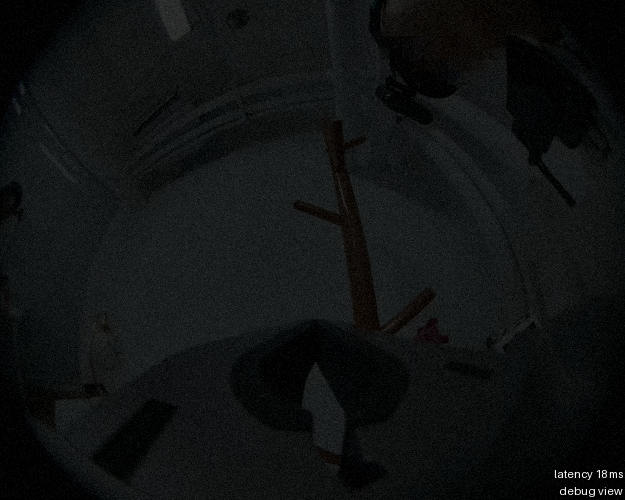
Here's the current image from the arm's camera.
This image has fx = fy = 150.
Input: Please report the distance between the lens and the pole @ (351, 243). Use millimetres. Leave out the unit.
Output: 207
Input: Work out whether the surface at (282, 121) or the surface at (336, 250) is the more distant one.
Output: surface at (282, 121)
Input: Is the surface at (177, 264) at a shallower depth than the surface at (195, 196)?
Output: Yes.
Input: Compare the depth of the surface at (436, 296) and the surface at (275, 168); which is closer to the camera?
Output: surface at (436, 296)
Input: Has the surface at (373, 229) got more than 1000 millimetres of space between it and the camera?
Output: No.
